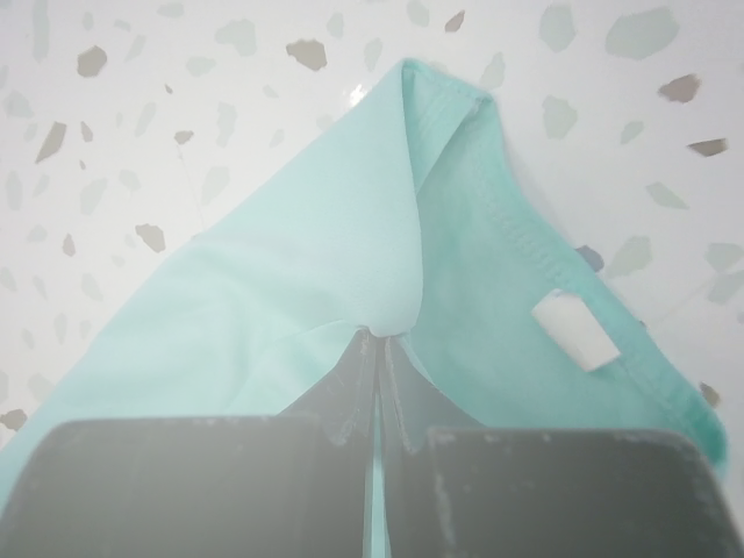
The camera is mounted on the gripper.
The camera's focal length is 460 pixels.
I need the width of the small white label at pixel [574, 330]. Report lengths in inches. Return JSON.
{"answer_in": 0.6}
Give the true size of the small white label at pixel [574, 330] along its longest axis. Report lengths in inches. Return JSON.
{"answer_in": 1.1}
